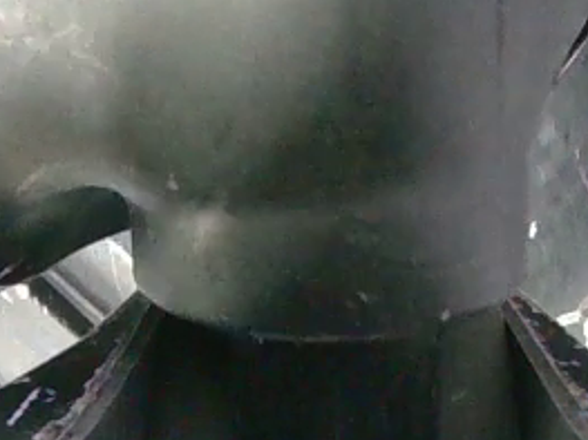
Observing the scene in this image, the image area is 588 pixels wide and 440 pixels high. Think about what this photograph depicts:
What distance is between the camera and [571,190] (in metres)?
0.30

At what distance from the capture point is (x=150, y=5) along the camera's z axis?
0.09 m

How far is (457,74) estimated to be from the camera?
0.09m

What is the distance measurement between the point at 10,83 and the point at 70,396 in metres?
0.03

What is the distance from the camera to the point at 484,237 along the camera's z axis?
0.326 ft

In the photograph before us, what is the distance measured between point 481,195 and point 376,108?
1.7 centimetres

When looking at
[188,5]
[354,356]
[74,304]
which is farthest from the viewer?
[74,304]

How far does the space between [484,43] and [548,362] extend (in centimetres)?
3.8

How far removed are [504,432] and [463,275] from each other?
0.02 m

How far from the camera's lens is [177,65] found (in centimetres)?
9.0

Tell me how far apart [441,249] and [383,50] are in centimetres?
2.5

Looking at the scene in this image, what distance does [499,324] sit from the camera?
0.11 meters

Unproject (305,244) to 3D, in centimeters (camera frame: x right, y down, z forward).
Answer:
(0.1, 0.3, 9.7)

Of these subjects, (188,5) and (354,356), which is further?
(354,356)

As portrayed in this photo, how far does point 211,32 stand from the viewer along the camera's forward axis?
87mm

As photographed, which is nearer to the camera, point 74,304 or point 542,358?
point 542,358

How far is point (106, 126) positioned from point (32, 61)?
0.40 inches

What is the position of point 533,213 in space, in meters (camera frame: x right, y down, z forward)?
(0.086, -0.002, 0.309)

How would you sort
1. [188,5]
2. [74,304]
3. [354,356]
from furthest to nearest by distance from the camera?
[74,304]
[354,356]
[188,5]

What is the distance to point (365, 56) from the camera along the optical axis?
0.09 metres

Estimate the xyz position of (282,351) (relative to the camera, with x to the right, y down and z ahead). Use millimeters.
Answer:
(-1, 16, 108)

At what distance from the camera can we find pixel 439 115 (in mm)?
90
